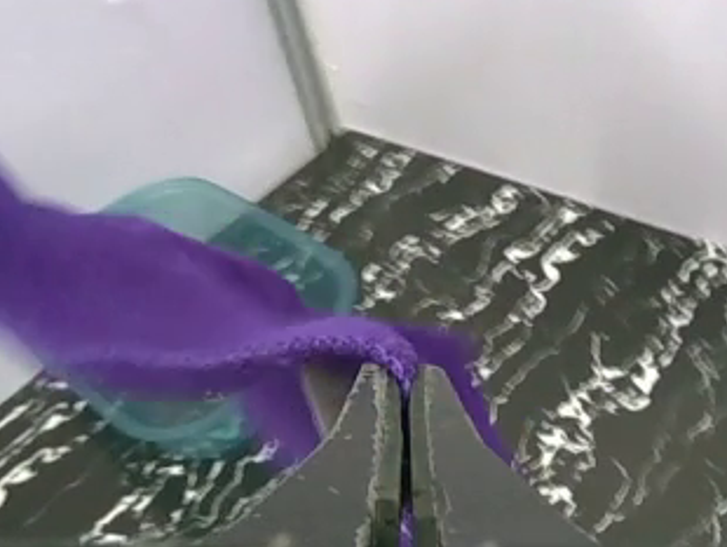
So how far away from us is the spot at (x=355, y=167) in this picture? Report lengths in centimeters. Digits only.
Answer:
110
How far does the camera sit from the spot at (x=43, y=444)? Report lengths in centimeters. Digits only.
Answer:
88
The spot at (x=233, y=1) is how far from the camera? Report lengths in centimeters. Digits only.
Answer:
104
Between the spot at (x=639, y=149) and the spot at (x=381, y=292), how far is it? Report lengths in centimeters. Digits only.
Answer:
29
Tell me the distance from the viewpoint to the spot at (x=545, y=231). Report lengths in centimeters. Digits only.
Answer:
94
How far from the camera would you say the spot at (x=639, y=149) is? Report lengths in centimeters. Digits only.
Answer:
86
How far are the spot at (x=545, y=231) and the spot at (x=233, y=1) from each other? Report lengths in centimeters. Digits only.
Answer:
43
